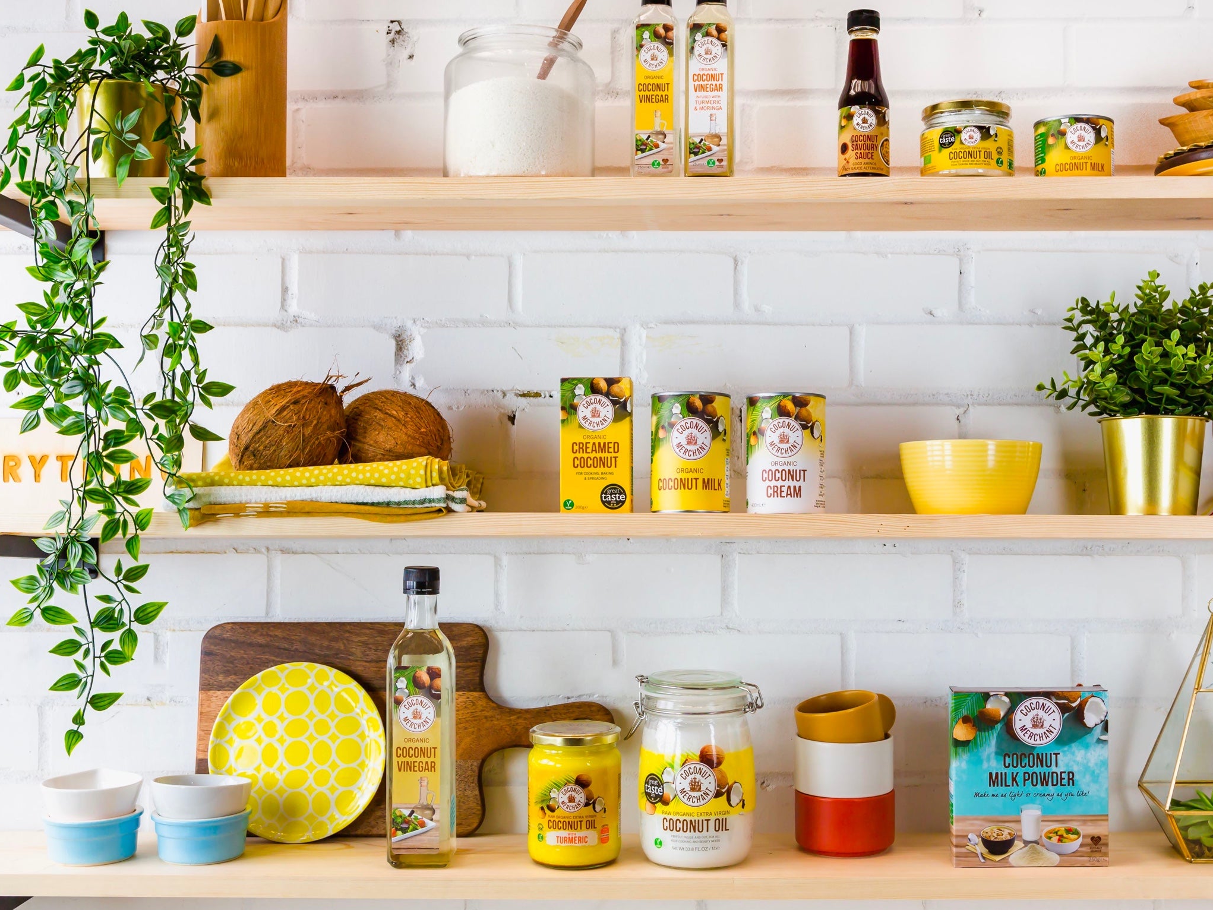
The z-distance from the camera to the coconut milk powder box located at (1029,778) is 1.36 meters.
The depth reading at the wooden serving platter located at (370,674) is 1.48 meters.
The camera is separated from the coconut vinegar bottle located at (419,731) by 1.34 meters.
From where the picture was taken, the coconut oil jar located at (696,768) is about 1.33 meters away.
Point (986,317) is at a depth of 1.51 meters.
